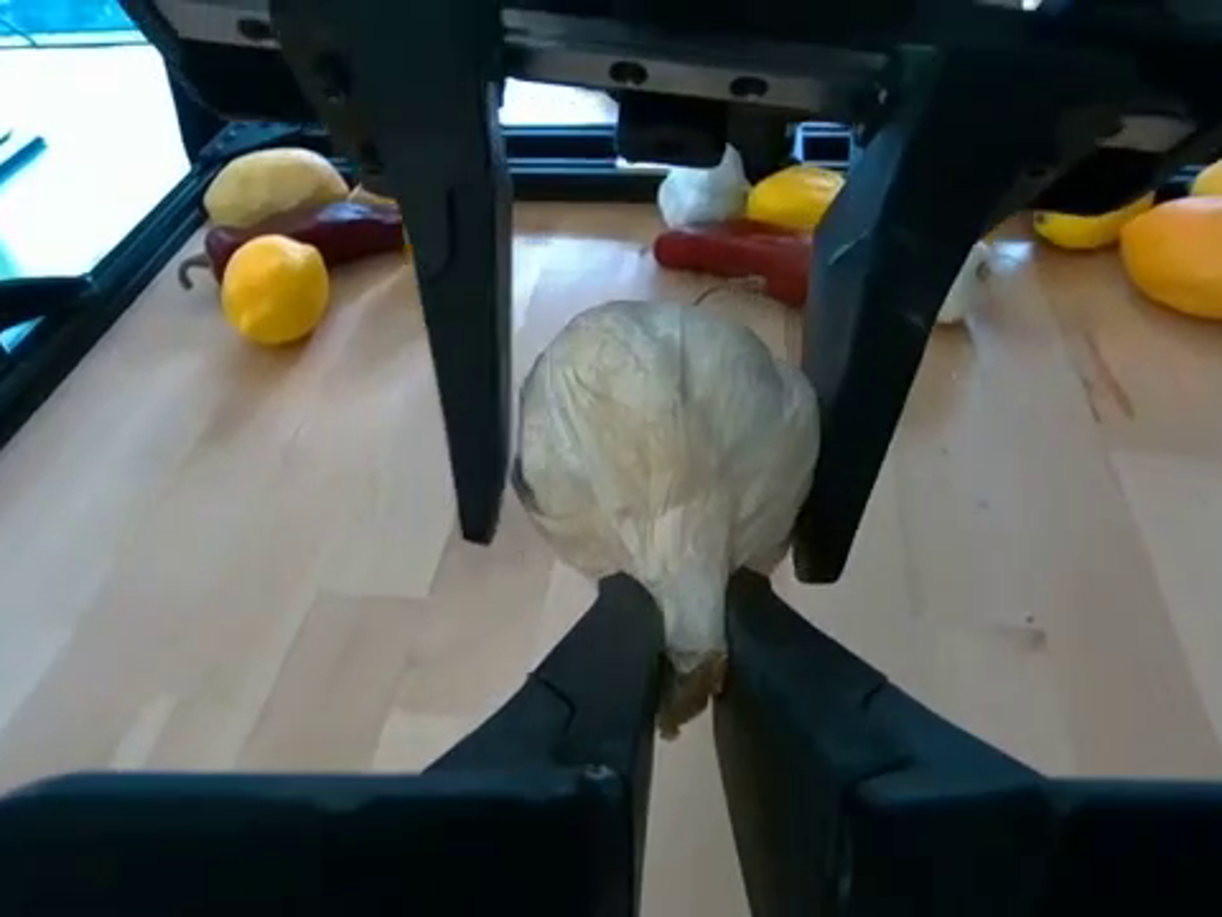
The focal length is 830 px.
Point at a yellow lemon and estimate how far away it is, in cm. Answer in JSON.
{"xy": [1213, 253], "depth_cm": 39.5}
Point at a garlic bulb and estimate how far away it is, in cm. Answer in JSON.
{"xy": [670, 424], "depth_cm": 10.8}
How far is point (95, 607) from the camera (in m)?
0.336
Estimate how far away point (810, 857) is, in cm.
6.8
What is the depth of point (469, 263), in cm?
11.7
